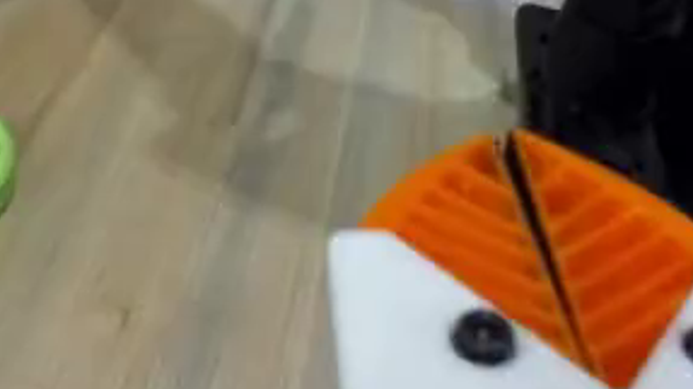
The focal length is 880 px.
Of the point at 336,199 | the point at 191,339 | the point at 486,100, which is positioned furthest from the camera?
the point at 486,100

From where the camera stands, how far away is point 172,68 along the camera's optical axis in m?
0.471

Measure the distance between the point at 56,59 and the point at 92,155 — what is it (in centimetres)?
8.2

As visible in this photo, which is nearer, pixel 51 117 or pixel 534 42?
pixel 51 117

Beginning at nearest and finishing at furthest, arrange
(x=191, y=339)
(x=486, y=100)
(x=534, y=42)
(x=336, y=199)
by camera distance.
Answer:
(x=191, y=339)
(x=336, y=199)
(x=486, y=100)
(x=534, y=42)

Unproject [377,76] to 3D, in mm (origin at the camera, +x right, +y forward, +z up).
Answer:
(18, 502, 68)

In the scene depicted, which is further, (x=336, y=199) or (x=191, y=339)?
(x=336, y=199)

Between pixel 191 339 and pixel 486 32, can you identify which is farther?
pixel 486 32

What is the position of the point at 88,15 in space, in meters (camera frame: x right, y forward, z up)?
(-0.149, 0.494, 0.103)

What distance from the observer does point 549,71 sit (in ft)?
1.595

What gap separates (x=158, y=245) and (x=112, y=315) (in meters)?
0.042

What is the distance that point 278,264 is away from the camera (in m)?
0.379

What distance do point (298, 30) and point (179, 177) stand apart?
0.155 m

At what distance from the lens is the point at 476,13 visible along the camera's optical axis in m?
0.581

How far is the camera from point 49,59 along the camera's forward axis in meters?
0.455

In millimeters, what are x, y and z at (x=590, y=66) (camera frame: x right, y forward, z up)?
(127, 466, 68)

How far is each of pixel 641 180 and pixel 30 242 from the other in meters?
0.296

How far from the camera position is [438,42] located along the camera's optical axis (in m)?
0.543

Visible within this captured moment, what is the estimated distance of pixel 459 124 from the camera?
0.482m

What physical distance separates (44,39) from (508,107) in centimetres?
26.1

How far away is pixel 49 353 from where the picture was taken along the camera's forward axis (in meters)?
0.323

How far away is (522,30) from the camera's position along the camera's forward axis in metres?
0.556

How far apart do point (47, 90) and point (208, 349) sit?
17.8 cm
